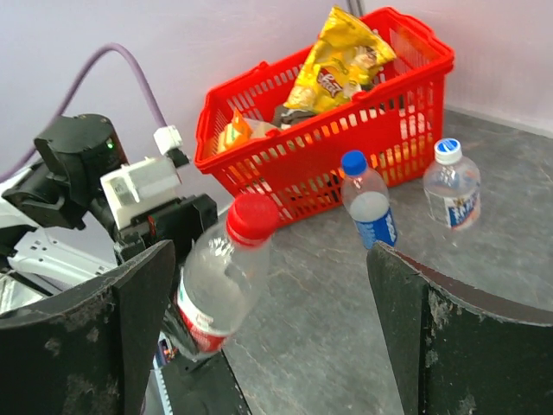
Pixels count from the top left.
Which object has the smaller distance to the gripper's fingertips, the blue cap at (354, 162) or the red-labelled bottle at (225, 270)?
Answer:
The red-labelled bottle.
Based on the photo, which is farther from the gripper's fingertips: the red cap at (252, 220) or the blue-labelled bottle at (365, 199)?
Answer:
The blue-labelled bottle.
